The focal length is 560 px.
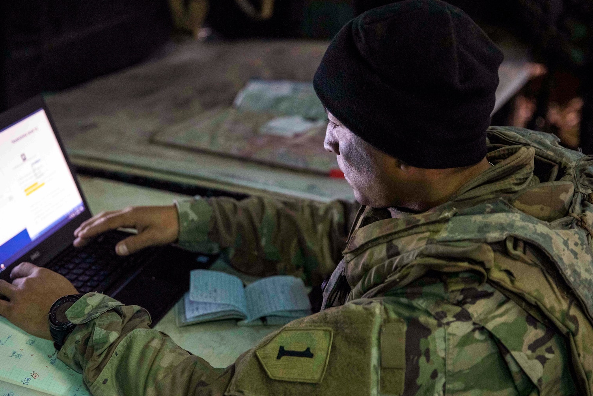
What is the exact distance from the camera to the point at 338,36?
0.73m

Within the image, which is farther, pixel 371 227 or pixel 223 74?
pixel 223 74

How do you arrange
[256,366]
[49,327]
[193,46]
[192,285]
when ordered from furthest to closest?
[193,46]
[192,285]
[49,327]
[256,366]

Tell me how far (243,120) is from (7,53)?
76 cm

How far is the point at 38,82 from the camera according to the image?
2.10 metres

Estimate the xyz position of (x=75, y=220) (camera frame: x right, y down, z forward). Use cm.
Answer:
(-45, 5, 113)

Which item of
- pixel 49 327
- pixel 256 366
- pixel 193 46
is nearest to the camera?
pixel 256 366

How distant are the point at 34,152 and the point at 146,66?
63.4 inches

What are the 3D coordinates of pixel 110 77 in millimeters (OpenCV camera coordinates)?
(-783, -506, 2355)

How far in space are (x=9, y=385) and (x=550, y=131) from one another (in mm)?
2680

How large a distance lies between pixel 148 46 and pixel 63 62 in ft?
1.85

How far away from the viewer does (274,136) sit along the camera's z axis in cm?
179

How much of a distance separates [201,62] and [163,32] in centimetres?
34

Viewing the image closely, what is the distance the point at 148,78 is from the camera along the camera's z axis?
2.37 m

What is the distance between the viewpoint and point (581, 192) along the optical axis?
791 millimetres

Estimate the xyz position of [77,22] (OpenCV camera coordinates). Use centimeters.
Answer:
(-87, -70, 222)

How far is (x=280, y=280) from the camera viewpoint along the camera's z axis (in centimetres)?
107

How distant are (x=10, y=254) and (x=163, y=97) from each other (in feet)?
4.08

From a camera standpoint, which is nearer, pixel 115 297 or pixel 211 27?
pixel 115 297

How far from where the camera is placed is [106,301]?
84 cm

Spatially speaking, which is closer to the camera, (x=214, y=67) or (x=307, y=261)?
(x=307, y=261)

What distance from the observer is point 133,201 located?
1393mm

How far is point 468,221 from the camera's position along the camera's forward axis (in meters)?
0.69
